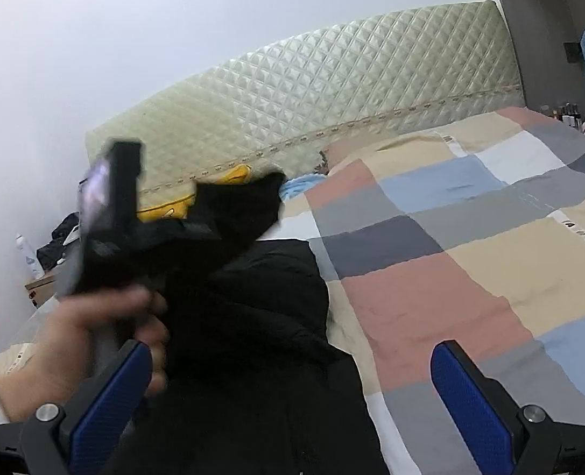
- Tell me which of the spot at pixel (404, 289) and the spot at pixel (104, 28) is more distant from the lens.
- the spot at pixel (104, 28)
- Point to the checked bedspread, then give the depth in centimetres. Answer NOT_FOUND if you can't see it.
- (483, 269), 41.7 centimetres
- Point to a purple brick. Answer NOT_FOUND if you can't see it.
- NOT_FOUND
